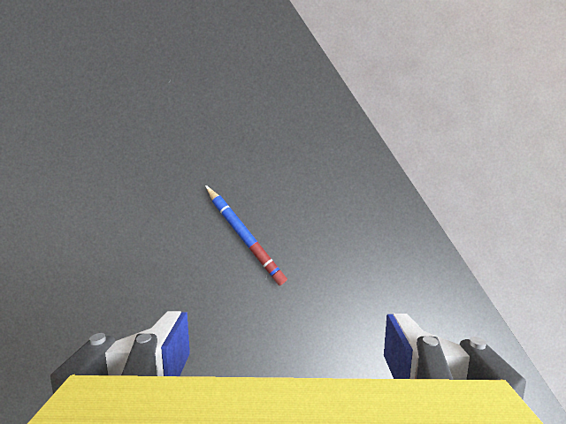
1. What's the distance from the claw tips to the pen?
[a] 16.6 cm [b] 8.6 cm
[a] 16.6 cm
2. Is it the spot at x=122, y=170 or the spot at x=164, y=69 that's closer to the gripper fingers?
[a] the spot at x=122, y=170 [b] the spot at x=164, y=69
[a] the spot at x=122, y=170
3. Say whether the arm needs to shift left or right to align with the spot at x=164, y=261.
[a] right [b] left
[b] left
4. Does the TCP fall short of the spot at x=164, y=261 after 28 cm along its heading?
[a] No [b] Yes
[a] No
